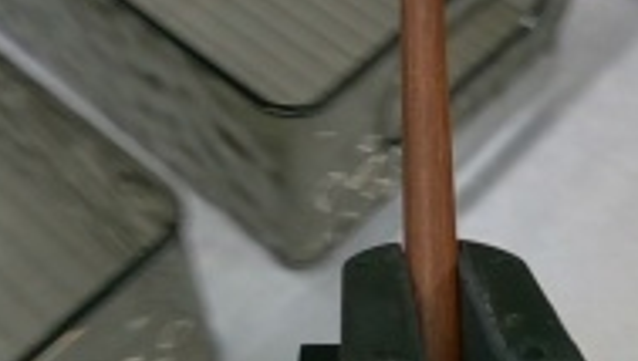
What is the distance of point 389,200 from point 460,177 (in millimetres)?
27

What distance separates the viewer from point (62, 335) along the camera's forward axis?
137mm

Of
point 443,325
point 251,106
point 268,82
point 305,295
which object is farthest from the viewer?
point 268,82

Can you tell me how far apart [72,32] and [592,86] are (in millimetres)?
184

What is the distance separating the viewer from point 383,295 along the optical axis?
94 millimetres

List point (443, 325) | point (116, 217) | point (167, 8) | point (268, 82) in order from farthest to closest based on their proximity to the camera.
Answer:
point (167, 8)
point (268, 82)
point (116, 217)
point (443, 325)

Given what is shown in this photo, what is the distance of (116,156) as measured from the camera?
6.45 inches

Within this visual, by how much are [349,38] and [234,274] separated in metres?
0.109

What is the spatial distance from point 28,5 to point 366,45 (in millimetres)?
118

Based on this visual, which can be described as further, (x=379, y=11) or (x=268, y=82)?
(x=379, y=11)

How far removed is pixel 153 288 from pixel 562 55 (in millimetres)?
198

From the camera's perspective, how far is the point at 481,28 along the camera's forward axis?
23.1cm

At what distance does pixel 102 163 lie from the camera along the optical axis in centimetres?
17.5

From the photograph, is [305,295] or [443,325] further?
[305,295]

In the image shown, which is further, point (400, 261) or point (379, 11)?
point (379, 11)

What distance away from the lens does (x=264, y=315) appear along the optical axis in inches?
8.74

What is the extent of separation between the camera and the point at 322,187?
201 mm

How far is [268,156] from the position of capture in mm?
187

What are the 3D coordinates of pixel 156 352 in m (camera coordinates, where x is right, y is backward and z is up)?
(-0.038, -0.174, -0.041)

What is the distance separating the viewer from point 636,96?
0.273 metres

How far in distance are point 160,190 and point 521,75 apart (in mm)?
167

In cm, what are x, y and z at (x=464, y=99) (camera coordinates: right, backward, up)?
(4.8, -24.3, 2.6)

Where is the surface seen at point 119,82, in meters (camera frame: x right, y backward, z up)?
(-0.060, -0.232, 0.029)
